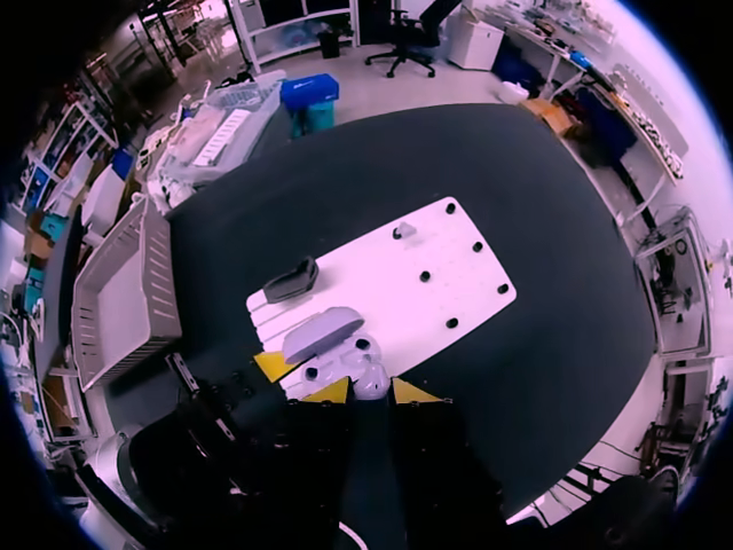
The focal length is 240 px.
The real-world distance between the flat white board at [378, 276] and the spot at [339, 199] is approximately 12.2 centimeters.
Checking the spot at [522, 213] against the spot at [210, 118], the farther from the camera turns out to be the spot at [210, 118].
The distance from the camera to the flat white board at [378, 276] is 27.1 centimeters.
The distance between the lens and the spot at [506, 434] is 23.1 centimeters.
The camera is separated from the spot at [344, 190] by 31.1 centimeters.
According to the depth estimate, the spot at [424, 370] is 25.4 centimeters from the camera.
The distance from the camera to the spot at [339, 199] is 30.7 centimeters.
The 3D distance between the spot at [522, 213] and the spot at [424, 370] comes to 27.0 centimeters.
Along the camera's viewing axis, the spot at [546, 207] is 30.5 centimeters out.
